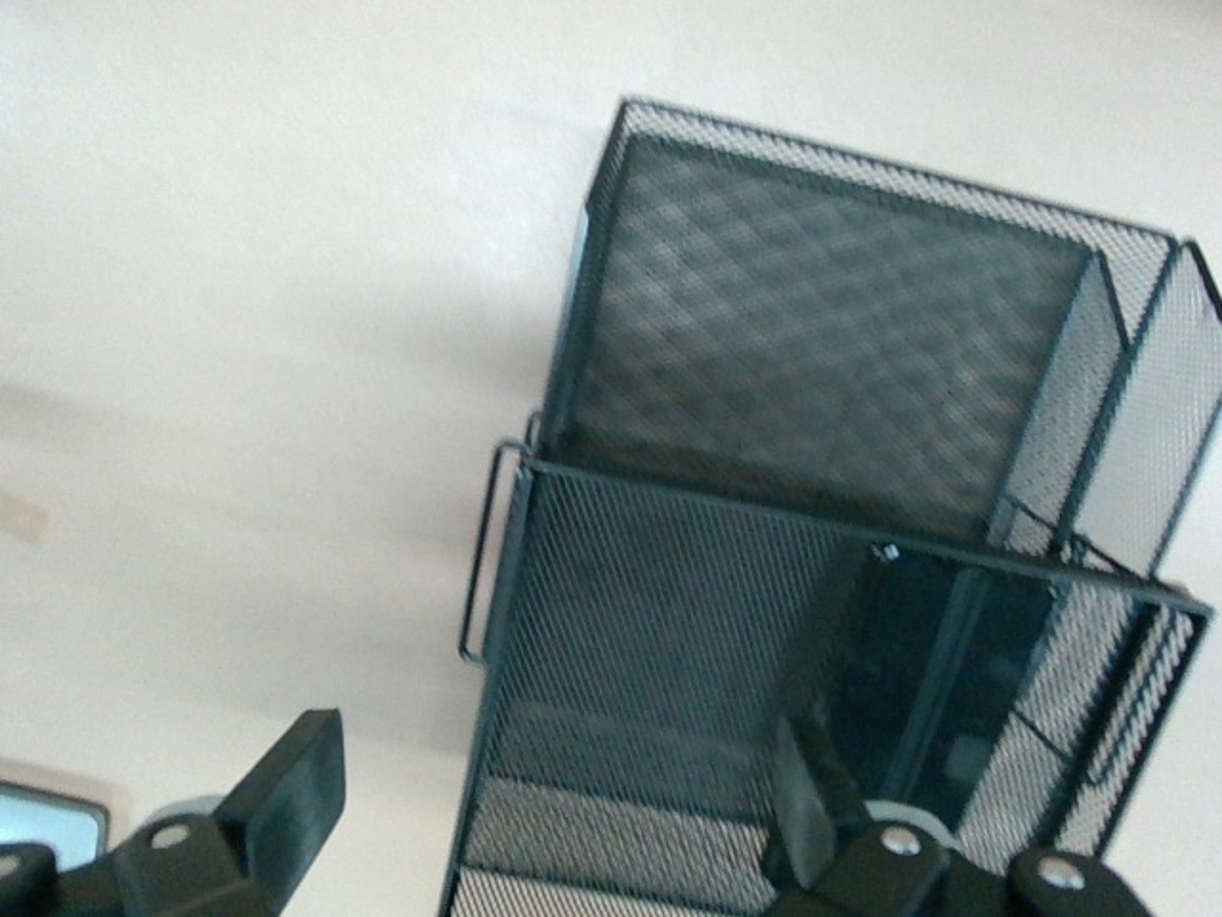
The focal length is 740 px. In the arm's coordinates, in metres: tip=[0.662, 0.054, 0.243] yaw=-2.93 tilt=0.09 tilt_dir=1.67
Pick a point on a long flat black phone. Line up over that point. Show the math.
Long flat black phone: at (948, 688)
Going straight down, the gripper lands at: (587, 552)
Error right in the image ≈ 0.138 m
Error up in the image ≈ -0.053 m
Image right, in the arm's axes = (cos(yaw), sin(yaw)) = (cos(-2.93), sin(-2.93)) = (-0.978, -0.210)
Image up, in the arm's axes = (-sin(yaw), cos(yaw)) = (0.210, -0.978)
Move = error right · image right + error up · image up = 0.138 · (-0.978, -0.210) + (-0.053) · (0.210, -0.978) = (-0.146, 0.023) m
Goal = tip + move = (0.662, 0.054) + (-0.146, 0.023) = (0.516, 0.077) m
Length of the move = √((-0.146)² + 0.023²) = 0.148 m
Lined up before the move (within 0.02 m)? 0.148 ≥ 0.02, so no
